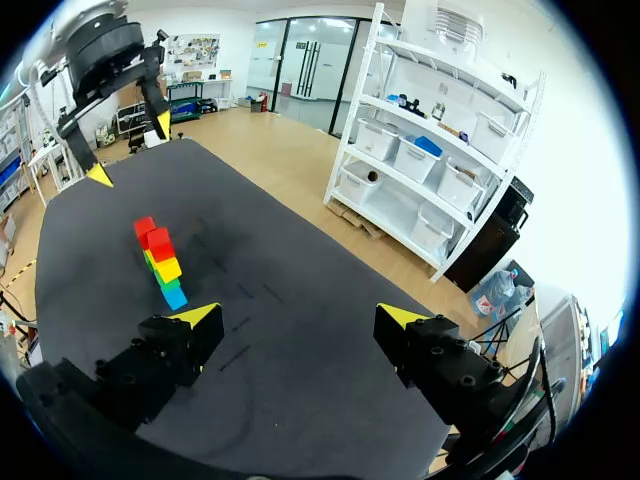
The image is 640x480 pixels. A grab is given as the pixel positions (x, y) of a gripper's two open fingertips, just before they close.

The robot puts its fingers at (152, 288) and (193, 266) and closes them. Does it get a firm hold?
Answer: No

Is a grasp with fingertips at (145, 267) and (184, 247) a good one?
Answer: Yes

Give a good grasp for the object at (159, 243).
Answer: [[143, 259], [177, 240]]

